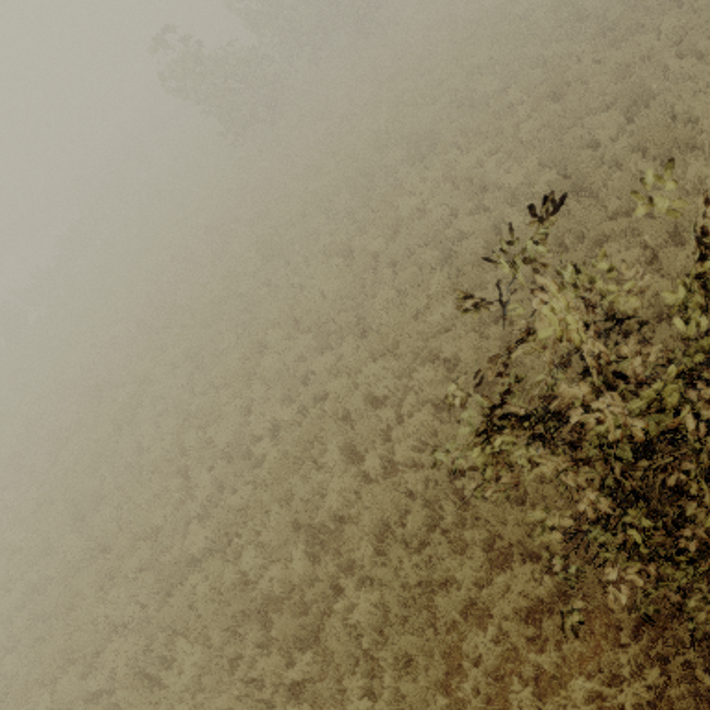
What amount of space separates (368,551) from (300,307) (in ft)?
25.3

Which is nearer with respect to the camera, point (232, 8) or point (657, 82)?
point (657, 82)

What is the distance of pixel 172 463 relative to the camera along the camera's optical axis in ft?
47.8

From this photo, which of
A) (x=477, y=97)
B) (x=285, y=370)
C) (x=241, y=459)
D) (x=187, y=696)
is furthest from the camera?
(x=477, y=97)

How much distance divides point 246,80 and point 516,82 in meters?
17.2

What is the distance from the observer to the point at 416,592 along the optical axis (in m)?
8.00

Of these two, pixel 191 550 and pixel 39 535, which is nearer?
pixel 191 550

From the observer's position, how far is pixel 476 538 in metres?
7.97

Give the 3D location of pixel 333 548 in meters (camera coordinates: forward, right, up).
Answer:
(10.01, -0.30, -3.21)

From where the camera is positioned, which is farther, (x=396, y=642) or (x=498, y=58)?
(x=498, y=58)

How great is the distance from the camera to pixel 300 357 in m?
14.2

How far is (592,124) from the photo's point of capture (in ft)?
39.9

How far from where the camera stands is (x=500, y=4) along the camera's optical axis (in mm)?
19483

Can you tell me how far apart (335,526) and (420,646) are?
2.92 m

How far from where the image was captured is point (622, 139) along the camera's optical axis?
36.4ft

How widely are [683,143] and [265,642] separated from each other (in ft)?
36.6

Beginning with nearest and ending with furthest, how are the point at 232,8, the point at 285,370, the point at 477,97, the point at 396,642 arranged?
the point at 396,642, the point at 285,370, the point at 477,97, the point at 232,8

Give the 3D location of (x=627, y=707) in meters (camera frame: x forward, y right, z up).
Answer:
(5.50, 2.65, -3.40)

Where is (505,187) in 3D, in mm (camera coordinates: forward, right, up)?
(12936, 3432, 3768)

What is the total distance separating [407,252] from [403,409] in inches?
191

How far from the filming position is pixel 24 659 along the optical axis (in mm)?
13441

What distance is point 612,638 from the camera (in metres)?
6.43
